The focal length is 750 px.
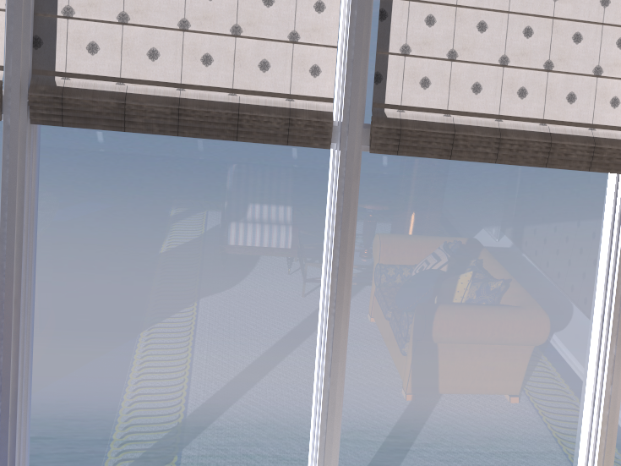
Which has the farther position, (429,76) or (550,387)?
(550,387)

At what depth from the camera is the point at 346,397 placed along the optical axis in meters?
25.1

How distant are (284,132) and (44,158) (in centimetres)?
2285

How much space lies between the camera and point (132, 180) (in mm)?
25407

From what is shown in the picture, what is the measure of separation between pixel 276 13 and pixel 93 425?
22.0 meters

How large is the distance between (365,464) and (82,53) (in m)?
23.3

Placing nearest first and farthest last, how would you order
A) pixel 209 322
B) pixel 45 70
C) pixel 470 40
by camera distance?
pixel 45 70 → pixel 470 40 → pixel 209 322

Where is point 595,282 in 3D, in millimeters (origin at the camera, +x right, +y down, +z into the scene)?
(10158, 1771, 26149)

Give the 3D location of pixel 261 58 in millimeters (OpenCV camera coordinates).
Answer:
(-226, -809, 3548)

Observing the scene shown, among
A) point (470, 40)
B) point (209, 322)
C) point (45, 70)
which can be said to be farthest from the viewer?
point (209, 322)

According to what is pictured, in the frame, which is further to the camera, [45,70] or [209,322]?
[209,322]

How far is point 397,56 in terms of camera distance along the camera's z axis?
3.62 metres

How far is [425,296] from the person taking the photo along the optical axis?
26034 mm

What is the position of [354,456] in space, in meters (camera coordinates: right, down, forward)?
(1.48, 7.51, 24.91)

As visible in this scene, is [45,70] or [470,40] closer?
[45,70]

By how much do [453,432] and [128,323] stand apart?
11.5 meters

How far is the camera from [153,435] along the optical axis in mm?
23729

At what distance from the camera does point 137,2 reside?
3.47 m

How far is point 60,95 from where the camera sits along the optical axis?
11.2 ft

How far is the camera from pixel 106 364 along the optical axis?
77.7 feet

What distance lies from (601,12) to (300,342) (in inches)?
869

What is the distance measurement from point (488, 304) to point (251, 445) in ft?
31.2

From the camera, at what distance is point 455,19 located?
3.64 meters
